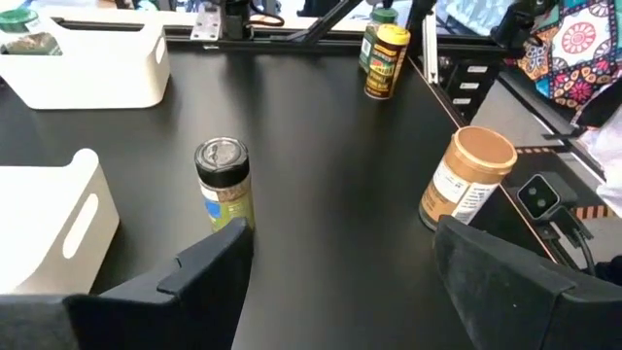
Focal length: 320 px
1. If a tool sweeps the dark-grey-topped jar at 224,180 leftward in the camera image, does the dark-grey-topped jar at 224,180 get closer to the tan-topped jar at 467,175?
No.
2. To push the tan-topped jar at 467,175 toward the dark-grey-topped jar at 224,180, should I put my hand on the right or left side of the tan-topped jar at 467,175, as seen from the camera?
Right.
